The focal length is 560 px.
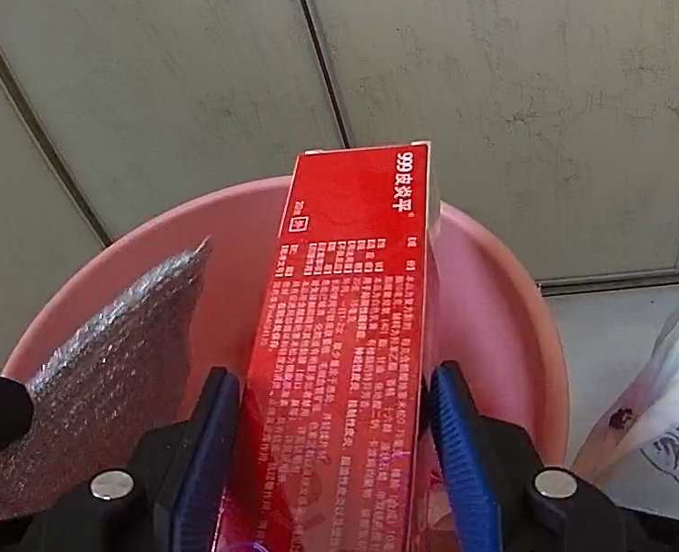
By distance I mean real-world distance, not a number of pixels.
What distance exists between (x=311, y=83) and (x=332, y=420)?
1.550 feet

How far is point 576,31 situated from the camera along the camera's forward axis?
1.458ft

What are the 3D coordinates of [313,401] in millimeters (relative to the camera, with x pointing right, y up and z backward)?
(-5, -27, -118)

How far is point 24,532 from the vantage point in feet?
0.236

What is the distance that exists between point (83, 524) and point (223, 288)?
0.218 metres

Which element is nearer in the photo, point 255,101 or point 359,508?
point 359,508

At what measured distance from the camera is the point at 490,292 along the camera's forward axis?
19.8 cm

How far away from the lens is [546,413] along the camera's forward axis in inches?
5.88

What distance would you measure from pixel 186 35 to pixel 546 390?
1.610 ft

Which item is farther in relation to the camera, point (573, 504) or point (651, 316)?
point (651, 316)

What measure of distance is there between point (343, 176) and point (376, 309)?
0.045m

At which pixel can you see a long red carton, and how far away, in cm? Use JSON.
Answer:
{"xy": [339, 360], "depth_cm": 12.3}

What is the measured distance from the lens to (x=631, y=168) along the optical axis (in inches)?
21.46

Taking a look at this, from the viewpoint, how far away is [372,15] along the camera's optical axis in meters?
0.468

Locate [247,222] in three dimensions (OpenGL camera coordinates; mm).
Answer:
(-44, 25, -264)

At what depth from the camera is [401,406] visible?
0.371 feet

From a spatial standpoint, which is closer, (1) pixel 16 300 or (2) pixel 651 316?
(1) pixel 16 300

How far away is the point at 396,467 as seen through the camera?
10.6 centimetres
